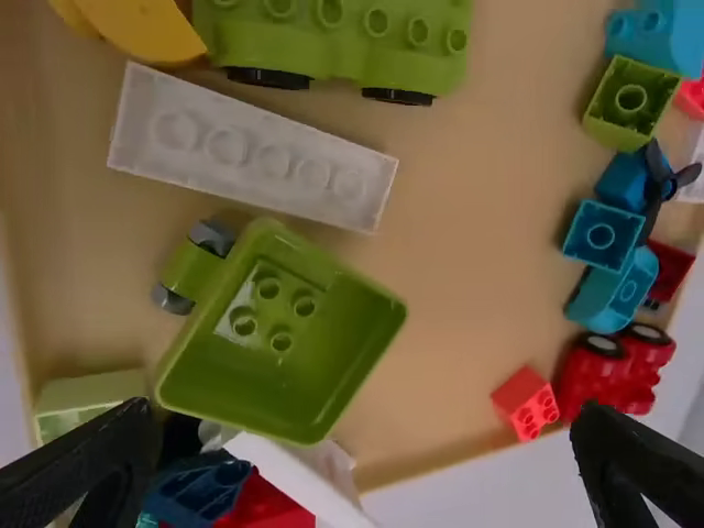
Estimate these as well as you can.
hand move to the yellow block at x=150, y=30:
Left: 5.4cm; up: 7.9cm; forward: 5.4cm
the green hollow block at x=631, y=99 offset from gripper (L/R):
Right: 13.1cm
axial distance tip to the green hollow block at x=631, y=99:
15.2cm
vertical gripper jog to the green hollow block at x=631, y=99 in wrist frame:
Up: 5.5cm
